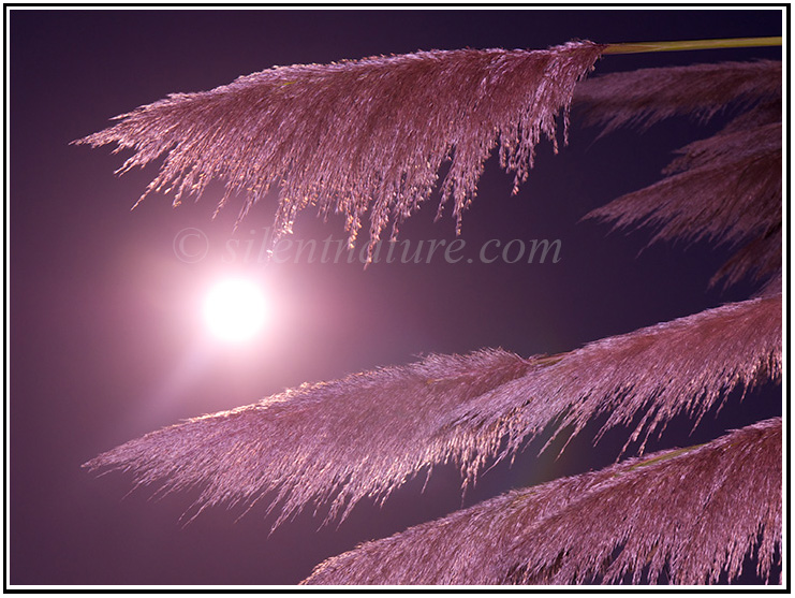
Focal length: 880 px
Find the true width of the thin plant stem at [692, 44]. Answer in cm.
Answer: 0.8
